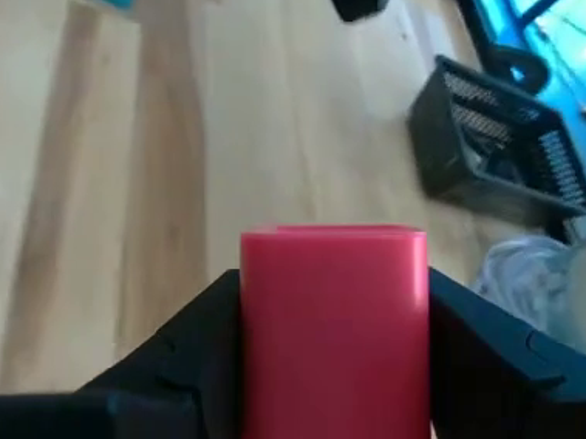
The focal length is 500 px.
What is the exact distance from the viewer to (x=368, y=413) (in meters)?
0.08

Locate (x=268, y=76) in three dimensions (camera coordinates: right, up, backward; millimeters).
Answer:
(-18, 102, -353)

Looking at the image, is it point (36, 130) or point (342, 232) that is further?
point (36, 130)

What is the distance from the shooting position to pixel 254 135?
320 millimetres

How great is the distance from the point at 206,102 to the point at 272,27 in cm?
11.0

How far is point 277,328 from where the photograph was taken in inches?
3.14

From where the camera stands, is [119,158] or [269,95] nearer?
[119,158]

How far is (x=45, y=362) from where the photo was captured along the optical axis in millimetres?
203

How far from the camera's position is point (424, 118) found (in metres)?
0.39

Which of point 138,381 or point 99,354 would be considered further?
point 99,354

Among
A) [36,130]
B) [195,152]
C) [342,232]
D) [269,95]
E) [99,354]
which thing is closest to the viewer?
[342,232]

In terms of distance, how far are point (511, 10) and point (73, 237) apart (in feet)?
11.38

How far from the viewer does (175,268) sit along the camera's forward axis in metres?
0.25

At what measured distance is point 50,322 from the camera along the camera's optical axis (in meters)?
0.21

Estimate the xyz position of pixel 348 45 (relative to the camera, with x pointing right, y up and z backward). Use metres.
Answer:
(0.047, 0.149, -0.424)

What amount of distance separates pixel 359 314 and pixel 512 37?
328.3 cm

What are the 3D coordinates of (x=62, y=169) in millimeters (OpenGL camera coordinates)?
(-113, 25, -243)

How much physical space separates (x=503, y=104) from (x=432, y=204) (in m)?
0.13

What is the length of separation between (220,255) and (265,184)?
0.196 feet

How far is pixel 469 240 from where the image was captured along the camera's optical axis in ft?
1.26

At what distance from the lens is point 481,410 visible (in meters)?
0.07

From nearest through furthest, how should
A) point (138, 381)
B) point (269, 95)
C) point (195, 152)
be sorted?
point (138, 381)
point (195, 152)
point (269, 95)

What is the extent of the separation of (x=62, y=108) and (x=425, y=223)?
9.90 inches
